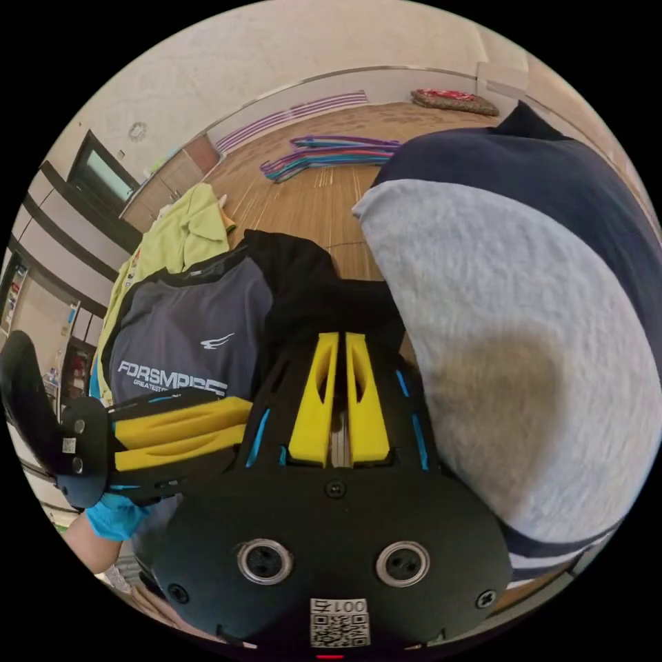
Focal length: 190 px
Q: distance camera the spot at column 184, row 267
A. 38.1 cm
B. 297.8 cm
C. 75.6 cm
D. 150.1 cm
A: A.
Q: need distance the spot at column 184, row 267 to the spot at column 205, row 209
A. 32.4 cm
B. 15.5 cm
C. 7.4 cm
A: B.
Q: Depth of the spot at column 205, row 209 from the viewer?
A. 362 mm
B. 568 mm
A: A.
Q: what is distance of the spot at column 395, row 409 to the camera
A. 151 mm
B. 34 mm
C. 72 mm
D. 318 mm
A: C.
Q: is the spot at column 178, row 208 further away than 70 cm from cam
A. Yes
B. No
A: B.
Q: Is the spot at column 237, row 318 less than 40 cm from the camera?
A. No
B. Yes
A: B.
